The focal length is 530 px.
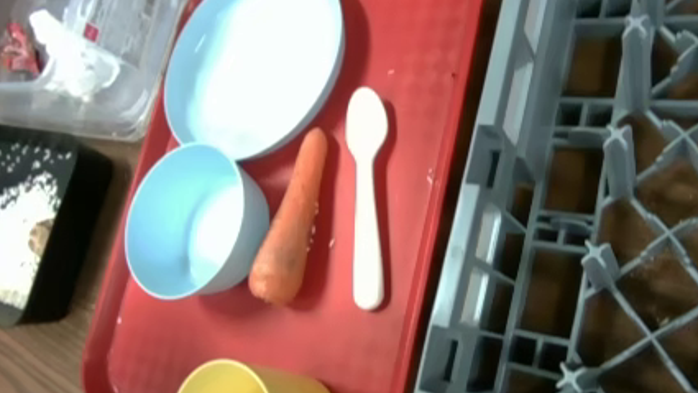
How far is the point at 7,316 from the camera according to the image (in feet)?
1.70

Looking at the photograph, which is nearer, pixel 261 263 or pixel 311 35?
pixel 261 263

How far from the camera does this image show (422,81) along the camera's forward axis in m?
0.39

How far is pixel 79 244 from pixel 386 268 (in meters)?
0.32

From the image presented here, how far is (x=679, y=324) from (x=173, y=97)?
431 mm

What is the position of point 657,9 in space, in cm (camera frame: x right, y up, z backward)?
(17.4, 10.6, -29.2)

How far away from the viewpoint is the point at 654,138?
291 millimetres

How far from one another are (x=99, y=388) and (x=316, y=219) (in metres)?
0.24

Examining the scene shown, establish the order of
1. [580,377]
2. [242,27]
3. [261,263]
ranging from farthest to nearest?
[242,27]
[261,263]
[580,377]

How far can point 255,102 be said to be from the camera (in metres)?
0.46

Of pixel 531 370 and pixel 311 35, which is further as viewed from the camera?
pixel 311 35

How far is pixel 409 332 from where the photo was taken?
0.32 meters

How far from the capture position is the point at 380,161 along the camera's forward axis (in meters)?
0.39

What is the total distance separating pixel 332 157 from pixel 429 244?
0.374 ft

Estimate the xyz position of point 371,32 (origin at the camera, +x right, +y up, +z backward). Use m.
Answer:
(0.019, 0.128, -0.426)

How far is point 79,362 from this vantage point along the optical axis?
493 mm

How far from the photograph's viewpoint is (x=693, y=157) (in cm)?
27.0

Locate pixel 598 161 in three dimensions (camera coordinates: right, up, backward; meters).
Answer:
(0.149, 0.021, -0.308)

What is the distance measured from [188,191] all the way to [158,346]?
0.13 meters

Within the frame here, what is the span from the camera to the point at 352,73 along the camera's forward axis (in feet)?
1.39

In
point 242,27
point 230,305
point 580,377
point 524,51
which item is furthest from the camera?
point 242,27

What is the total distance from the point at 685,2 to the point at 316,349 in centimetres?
31.7

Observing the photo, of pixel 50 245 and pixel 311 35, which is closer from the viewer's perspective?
pixel 311 35
